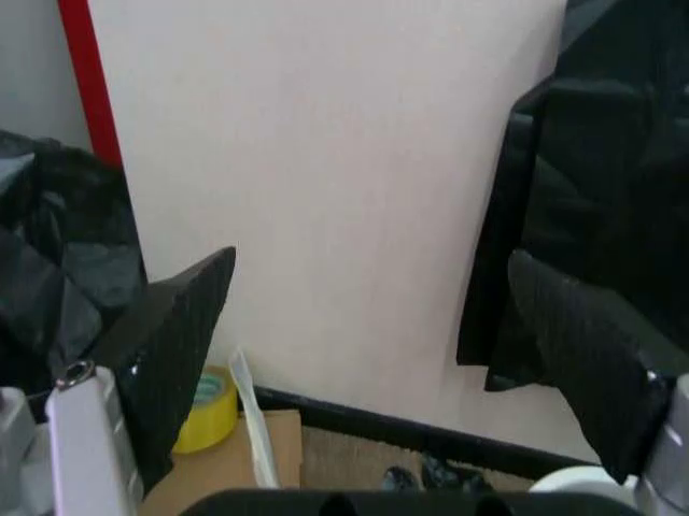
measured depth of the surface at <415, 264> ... 439 mm.
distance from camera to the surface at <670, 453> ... 70 mm.
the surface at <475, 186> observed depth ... 384 mm.
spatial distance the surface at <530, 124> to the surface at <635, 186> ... 103 mm.
